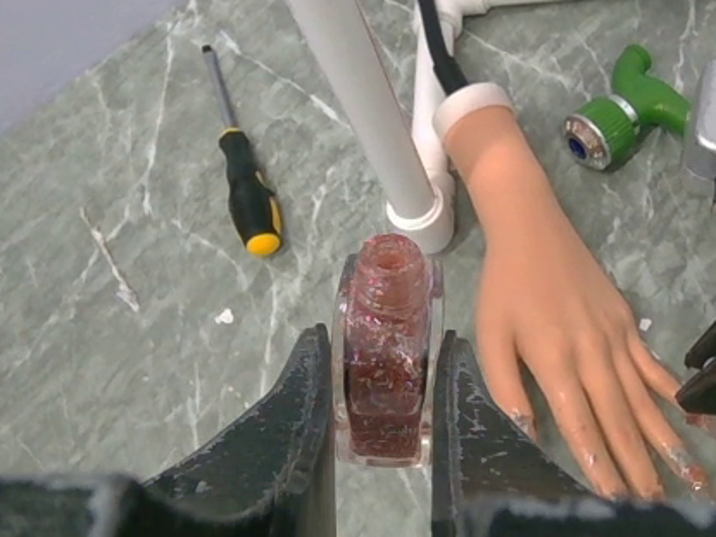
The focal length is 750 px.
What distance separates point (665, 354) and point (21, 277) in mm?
440

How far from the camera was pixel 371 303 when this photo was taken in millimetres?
135

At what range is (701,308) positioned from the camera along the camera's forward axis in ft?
1.311

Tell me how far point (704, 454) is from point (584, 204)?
16.1 centimetres

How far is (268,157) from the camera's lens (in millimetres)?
534

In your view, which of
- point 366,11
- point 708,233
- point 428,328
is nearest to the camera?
point 428,328

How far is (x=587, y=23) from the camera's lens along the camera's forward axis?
499mm

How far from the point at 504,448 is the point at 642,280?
0.361 meters

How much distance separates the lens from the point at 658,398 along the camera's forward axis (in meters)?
0.388

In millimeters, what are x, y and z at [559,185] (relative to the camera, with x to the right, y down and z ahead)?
(127, -52, 456)

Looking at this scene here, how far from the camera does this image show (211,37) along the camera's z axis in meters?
0.600

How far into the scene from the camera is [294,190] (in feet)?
1.689

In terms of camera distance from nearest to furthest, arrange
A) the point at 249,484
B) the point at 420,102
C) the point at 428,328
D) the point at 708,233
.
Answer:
the point at 249,484 → the point at 428,328 → the point at 708,233 → the point at 420,102

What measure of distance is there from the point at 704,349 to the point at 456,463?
0.948 ft

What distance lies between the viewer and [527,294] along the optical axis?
0.385m

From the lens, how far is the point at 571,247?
395 mm

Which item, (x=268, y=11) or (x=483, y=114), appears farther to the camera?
(x=268, y=11)

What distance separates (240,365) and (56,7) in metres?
0.316

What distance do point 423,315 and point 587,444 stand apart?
253mm

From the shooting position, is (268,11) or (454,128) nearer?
(454,128)

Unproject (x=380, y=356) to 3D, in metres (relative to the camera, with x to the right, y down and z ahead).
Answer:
(0.004, 0.015, 0.129)

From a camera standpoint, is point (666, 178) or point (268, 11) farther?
point (268, 11)

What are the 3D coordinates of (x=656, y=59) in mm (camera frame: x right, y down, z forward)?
(197, -138, 471)
